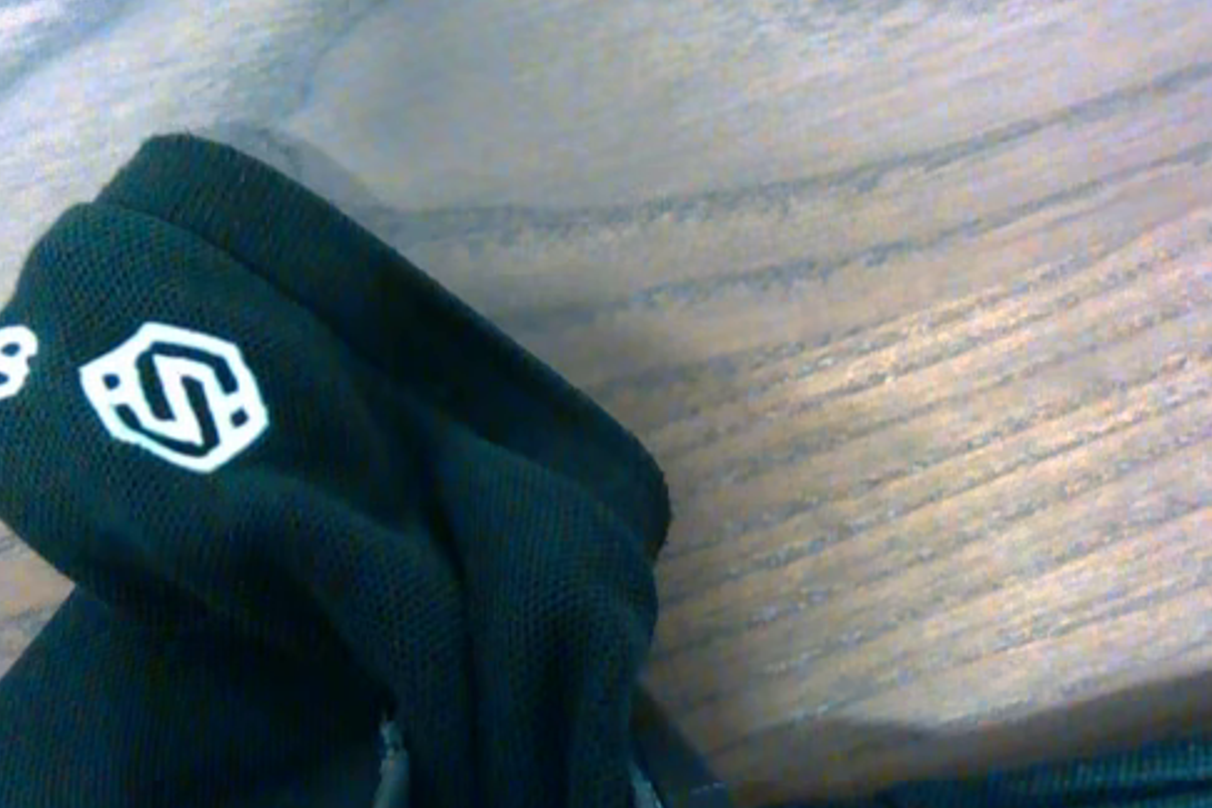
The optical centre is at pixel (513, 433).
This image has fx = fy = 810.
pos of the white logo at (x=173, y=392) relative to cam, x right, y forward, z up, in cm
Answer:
(-4.3, 10.1, 0.5)
